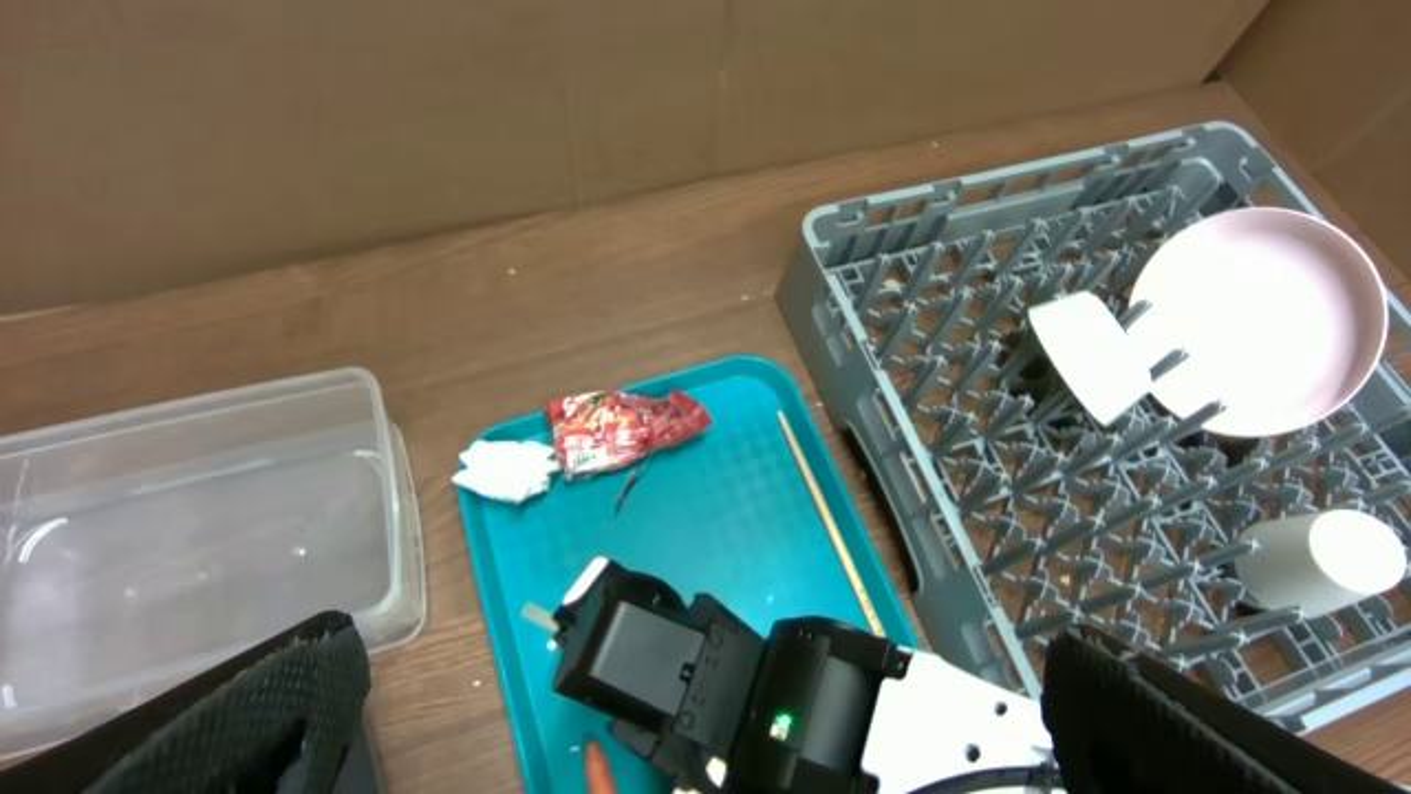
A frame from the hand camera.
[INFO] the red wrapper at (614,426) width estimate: 6 cm
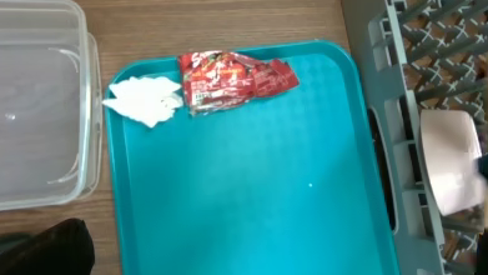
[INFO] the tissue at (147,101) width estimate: 5 cm
